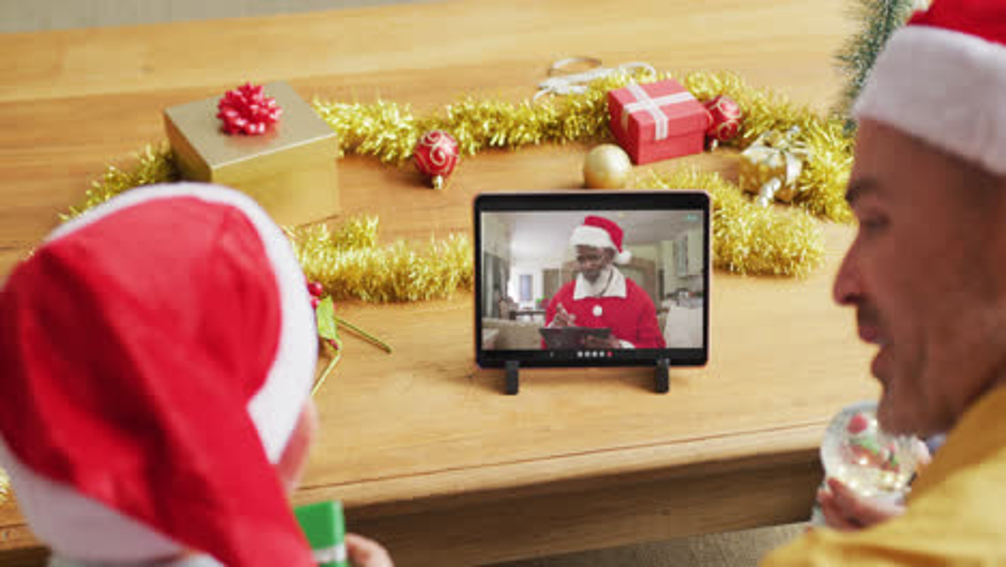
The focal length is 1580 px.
Camera distance of the red gift box located at column 656, row 121? Answer in a sentence. -> The red gift box located at column 656, row 121 has a depth from the camera of 6.4 ft.
Grasp planning: width of the red gift box located at column 656, row 121? Answer in a sentence. -> Measured across, the red gift box located at column 656, row 121 comes to 0.4 ft.
Next: the gold tinsel garland located at column 544, row 125 or the tablet located at column 592, row 278, which is closer to the camera? Answer in a sentence. -> For the gold tinsel garland located at column 544, row 125 versus the tablet located at column 592, row 278, closer to the camera is the tablet.
